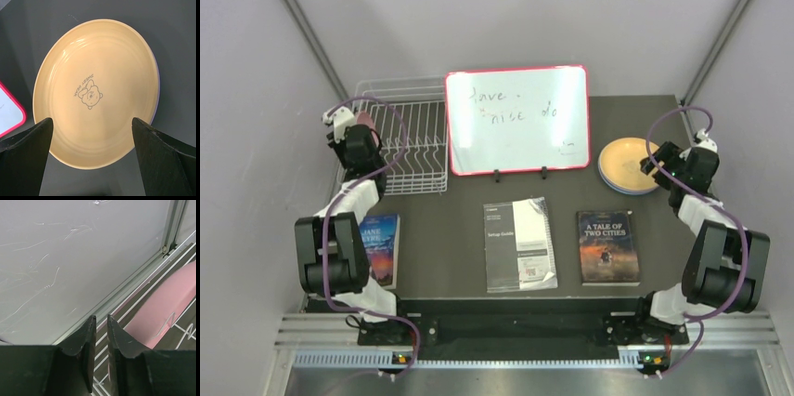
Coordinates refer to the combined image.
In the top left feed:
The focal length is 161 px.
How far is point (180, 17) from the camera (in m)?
0.21
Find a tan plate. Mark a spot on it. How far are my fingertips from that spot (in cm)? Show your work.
Where the fingertips would meet: at (92, 121), depth ≈ 14.9 cm
Tan plate: at (95, 94), depth ≈ 23.0 cm
Forward = object depth - fingertip depth = 23.0 - 14.9 = 8.1 cm
Right of the fingertips ≈ 0.3 cm
Down from the fingertips ≈ -2.8 cm
Straight-line distance = sqrt(forward^2 + right^2 + down^2) = sqrt(8.1^2 + 0.3^2 + (-2.8)^2) = 8.6 cm
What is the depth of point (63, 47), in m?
0.25
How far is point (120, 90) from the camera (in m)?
0.21
